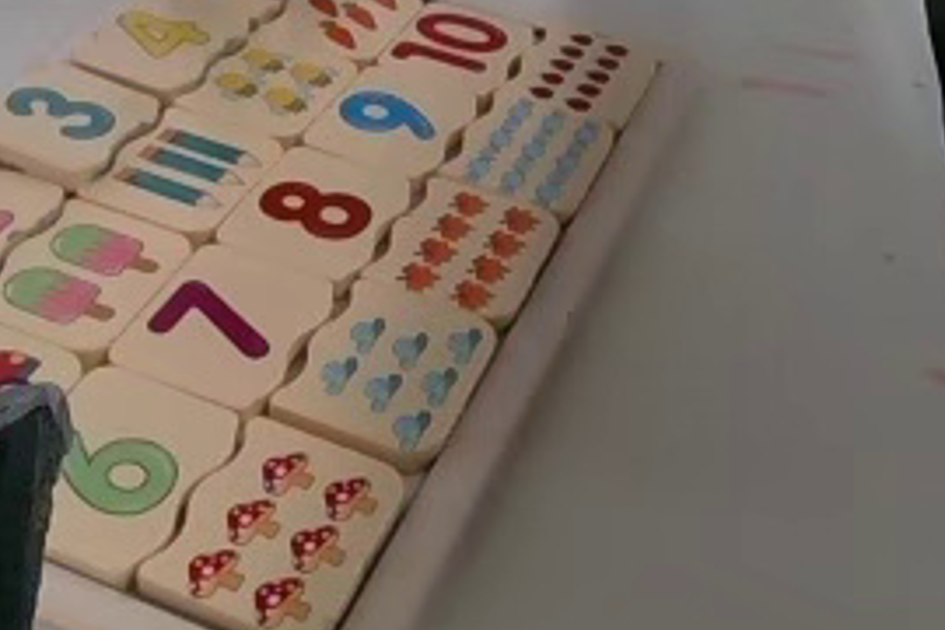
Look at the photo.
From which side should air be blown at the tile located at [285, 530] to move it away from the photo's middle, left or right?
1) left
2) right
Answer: 2
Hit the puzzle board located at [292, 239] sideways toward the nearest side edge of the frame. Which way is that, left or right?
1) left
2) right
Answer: 1
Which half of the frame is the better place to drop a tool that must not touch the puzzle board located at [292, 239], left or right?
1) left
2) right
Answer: 2
